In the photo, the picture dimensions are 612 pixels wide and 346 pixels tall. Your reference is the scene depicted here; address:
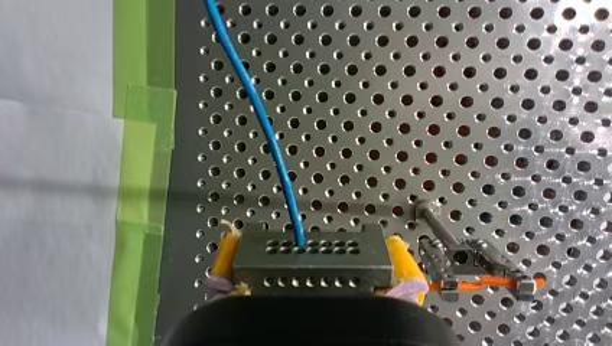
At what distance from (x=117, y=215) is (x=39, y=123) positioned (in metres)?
0.10

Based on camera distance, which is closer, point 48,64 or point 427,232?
point 427,232

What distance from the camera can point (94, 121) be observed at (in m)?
0.35

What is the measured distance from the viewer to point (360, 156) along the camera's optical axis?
0.32 meters

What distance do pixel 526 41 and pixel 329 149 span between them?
0.493 ft

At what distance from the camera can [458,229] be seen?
31.2 cm

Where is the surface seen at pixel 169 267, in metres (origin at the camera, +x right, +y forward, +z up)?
(-0.110, 0.347, -0.066)

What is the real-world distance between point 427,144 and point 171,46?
0.20 metres

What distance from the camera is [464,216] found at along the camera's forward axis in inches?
12.20

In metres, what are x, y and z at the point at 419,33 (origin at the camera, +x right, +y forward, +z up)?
(0.077, 0.303, 0.105)

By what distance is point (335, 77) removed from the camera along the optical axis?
31.3 cm

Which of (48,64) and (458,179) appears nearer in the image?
(458,179)

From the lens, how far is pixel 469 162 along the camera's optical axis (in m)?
0.31

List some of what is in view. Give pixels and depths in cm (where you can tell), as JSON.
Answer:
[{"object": "blue cable", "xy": [266, 130]}, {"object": "thin post", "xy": [435, 224], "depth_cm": 26.2}, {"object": "perforated counter", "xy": [448, 108], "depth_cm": 30.4}, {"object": "grey connector", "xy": [318, 271], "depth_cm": 12.2}]

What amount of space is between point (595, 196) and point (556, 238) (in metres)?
0.04

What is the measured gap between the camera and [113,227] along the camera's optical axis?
13.91 inches

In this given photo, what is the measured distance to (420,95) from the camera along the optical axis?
0.31 metres

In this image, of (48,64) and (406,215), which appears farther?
(48,64)
